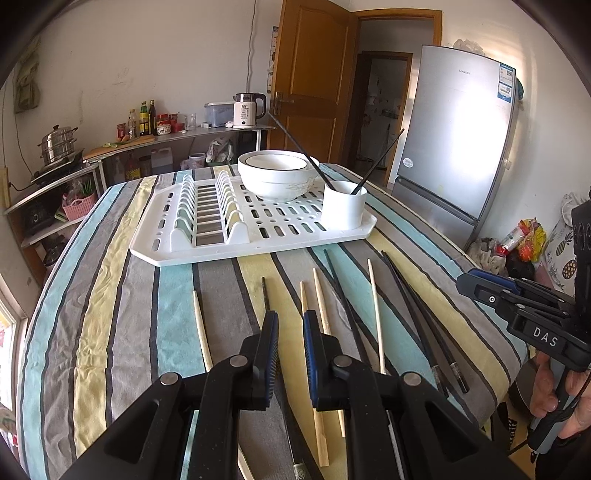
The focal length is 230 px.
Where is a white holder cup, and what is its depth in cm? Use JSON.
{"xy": [341, 207], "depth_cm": 32.9}
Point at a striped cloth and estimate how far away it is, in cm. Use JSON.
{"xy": [113, 322], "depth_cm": 18.3}
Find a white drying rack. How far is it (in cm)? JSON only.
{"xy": [202, 220], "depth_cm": 34.6}
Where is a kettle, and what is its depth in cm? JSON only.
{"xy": [245, 107], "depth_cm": 116.0}
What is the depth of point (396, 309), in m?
0.24
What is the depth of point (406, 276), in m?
0.29
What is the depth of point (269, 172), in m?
0.35
